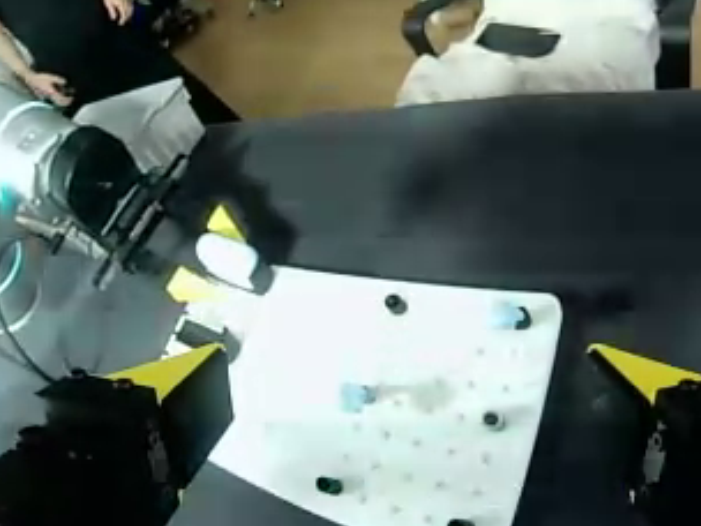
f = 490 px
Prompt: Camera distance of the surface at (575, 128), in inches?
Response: The depth is 12.8 in.

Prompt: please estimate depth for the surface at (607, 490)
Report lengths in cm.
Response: Approximately 19.9 cm.

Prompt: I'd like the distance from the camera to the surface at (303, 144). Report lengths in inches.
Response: I'd say 19.0 in.

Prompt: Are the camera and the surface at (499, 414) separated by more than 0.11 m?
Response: yes

